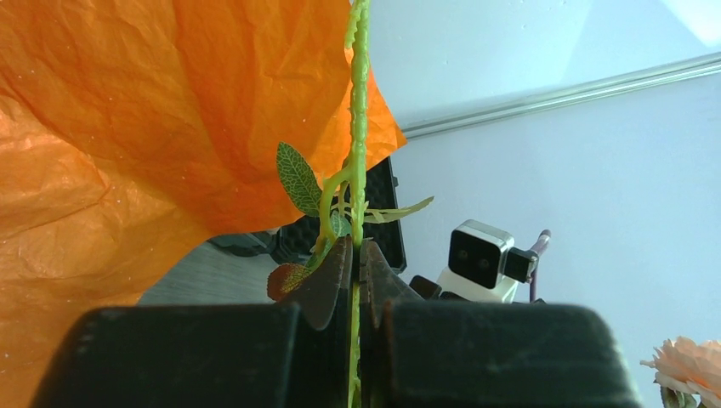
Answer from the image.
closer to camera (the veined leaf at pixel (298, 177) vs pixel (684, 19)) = veined leaf at pixel (298, 177)
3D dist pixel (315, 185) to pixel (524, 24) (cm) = 63.6
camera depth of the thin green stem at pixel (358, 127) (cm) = 14.0
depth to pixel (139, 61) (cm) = 19.0
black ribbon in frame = no
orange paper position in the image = (127, 127)
